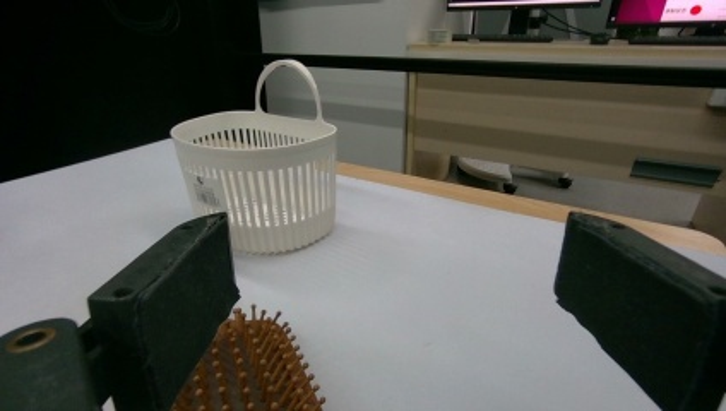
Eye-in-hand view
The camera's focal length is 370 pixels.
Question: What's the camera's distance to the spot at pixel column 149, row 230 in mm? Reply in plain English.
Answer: 377 mm, roughly.

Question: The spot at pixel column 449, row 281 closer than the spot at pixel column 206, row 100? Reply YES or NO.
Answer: YES

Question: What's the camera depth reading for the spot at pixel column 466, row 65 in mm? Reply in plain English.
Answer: It's 1054 mm away.

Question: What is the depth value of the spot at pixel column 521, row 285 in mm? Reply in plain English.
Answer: Around 291 mm.

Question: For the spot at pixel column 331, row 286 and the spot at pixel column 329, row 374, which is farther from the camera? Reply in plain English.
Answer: The spot at pixel column 331, row 286 is further away.

